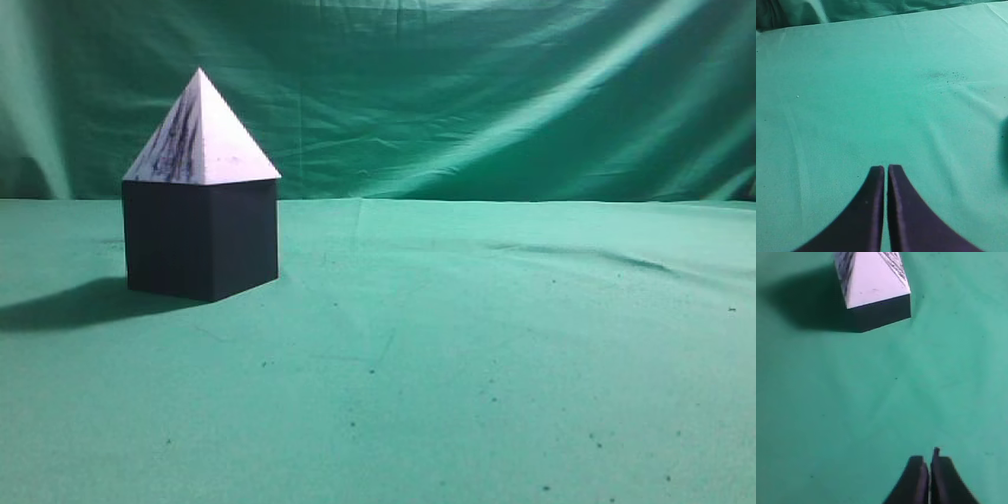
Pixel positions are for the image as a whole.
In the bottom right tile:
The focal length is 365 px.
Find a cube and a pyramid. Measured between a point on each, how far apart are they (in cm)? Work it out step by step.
Cube: pixel (880, 312), depth ≈ 35.5 cm
Pyramid: pixel (870, 274), depth ≈ 31.4 cm
Gap across the image ≈ 2.6 cm
Depth gap = 35.5 − 31.4 = 4.1 cm
Total distance = √(gap across the image² + depth gap²) = √(2.6² + 4.1²) = 4.9 cm
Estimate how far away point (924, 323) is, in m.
0.401
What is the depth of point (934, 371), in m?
0.382
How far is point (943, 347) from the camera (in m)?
0.392
